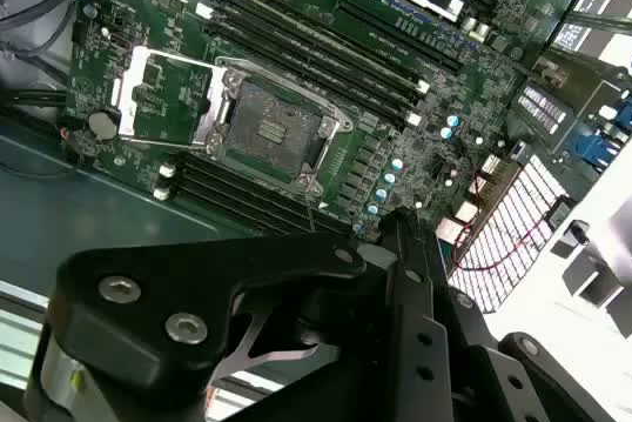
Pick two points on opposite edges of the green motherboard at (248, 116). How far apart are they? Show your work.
Real size ~ 31.6 cm
Opposite edges: (69, 116), (504, 116)
Size in pixels = 504 - 69 = 435 px
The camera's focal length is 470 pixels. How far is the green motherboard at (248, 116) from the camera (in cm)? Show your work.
Depth = focal length * real size / size in pixels = 470 * 31.6 / 435 = 34.1 cm
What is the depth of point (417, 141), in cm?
33.9
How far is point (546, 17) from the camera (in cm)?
29.3
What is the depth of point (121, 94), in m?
0.280
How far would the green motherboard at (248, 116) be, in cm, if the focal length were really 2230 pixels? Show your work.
Depth = focal length * real size / size in pixels = 2230 * 31.6 / 435 = 162.0 cm
